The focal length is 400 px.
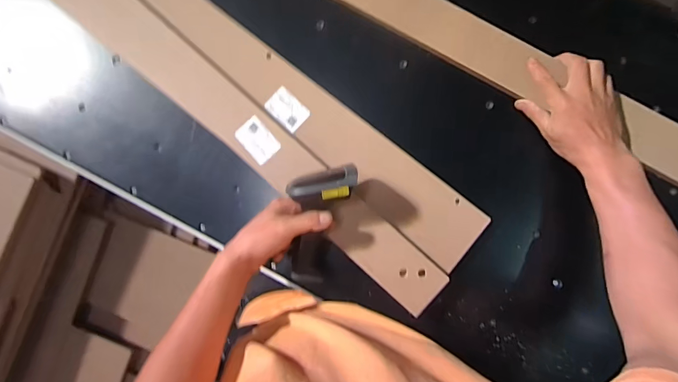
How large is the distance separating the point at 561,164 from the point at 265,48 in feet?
1.52

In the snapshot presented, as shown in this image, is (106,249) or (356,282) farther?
(106,249)

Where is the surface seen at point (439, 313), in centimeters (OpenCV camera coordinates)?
(14.4, 17.6, 57.7)

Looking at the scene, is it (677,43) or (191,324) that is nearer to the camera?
(191,324)

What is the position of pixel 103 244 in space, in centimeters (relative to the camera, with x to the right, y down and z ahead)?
(-79.3, 18.1, 131.2)

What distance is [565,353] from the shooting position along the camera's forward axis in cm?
57.7

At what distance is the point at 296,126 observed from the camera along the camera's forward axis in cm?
58.5

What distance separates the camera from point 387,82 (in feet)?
1.99

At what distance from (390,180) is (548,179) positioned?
0.23 meters

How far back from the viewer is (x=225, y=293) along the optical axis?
49.0 cm

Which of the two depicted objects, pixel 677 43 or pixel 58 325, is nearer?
pixel 677 43

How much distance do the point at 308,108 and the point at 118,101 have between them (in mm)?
300

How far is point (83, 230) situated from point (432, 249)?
1.19m

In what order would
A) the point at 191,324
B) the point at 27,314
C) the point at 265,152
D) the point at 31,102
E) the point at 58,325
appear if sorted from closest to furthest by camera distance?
the point at 191,324, the point at 265,152, the point at 31,102, the point at 27,314, the point at 58,325

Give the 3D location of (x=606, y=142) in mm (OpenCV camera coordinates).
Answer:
(345, -62, 522)

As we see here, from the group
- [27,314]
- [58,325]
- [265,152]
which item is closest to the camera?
[265,152]

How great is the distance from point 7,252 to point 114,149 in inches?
31.53

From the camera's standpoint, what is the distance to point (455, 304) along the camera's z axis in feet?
1.91

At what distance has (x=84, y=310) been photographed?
1.34 m

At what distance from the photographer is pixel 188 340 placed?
18.43 inches

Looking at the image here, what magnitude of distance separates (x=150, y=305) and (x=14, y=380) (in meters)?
0.48

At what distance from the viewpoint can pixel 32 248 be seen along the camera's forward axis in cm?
115.6

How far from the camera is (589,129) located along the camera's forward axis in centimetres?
52.6
